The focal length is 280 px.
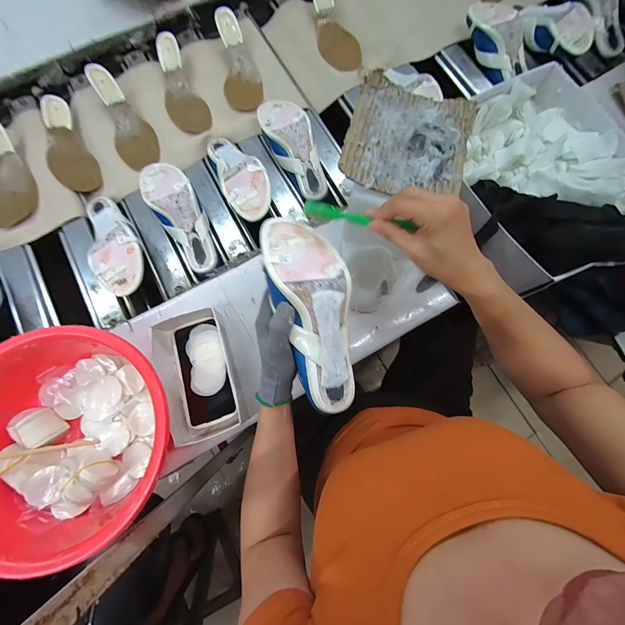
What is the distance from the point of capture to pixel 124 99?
0.618 meters

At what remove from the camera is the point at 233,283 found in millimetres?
516

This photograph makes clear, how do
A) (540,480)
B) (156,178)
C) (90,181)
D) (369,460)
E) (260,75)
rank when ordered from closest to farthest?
1. (540,480)
2. (369,460)
3. (156,178)
4. (90,181)
5. (260,75)

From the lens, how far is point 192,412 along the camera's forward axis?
43.1 centimetres

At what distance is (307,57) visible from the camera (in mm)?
671

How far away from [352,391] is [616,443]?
261 mm

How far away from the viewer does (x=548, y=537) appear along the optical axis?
19.1cm

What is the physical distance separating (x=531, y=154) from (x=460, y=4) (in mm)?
486

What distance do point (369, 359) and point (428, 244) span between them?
1.030 metres

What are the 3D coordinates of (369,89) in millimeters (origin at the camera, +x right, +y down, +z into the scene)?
(79, -307, 391)

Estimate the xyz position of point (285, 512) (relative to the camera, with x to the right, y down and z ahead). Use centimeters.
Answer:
(-3.2, 24.1, 34.2)

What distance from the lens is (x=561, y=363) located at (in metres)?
0.314

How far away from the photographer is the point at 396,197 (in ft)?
0.974

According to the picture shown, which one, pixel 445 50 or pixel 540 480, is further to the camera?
pixel 445 50

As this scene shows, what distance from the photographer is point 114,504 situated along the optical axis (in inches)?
15.89

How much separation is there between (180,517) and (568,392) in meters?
1.294

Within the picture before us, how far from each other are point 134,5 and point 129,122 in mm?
279

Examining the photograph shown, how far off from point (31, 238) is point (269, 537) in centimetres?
71.8

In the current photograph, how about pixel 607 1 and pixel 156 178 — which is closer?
pixel 156 178

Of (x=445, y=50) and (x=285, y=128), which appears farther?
(x=445, y=50)

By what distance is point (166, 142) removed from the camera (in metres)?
0.623

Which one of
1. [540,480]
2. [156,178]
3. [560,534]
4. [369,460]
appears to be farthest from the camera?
[156,178]

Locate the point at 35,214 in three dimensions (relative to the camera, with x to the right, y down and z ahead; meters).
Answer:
(-0.579, -0.205, 0.595)
